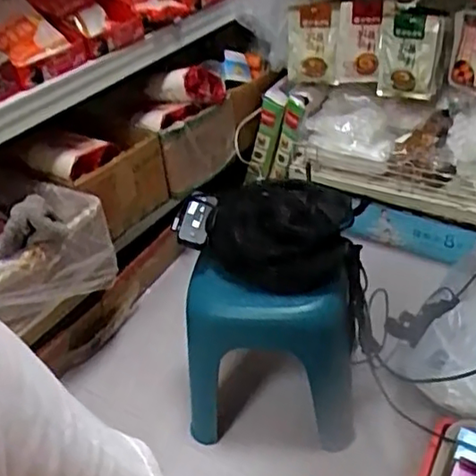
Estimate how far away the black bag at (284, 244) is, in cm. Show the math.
Edge pixels: (212, 213), (361, 213)
Physical span ≈ 25.4 cm
Span in pixels = 361 − 212 = 149 px
Focal length ≈ 620 px
Depth = focal length × physical span ÷ span in pixels = 620 × 25.4 ÷ 149 = 105.7 cm
